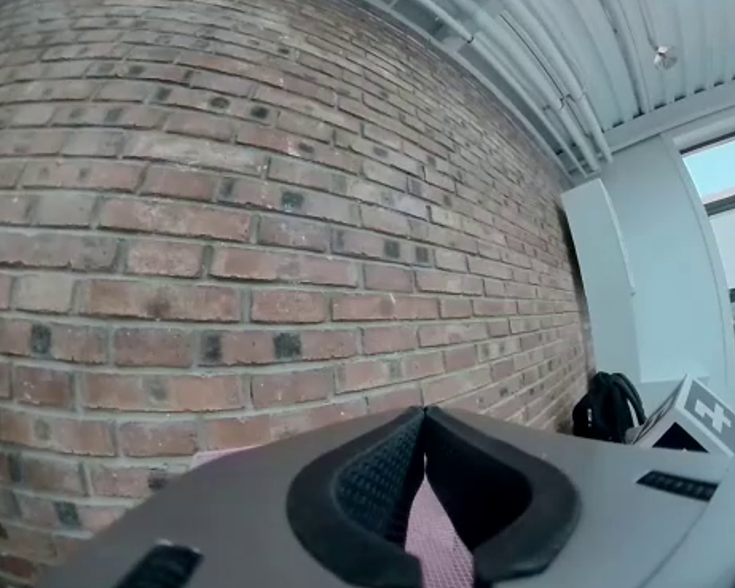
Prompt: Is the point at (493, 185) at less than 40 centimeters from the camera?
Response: Nope.

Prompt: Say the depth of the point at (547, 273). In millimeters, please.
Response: 873 millimeters.

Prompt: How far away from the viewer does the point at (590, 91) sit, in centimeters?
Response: 106.3 centimeters.

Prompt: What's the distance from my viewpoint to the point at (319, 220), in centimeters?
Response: 41.7 centimeters.

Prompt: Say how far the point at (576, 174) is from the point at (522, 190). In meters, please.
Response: 1.768 meters.

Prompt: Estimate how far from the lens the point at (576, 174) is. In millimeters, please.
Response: 1718 millimeters.

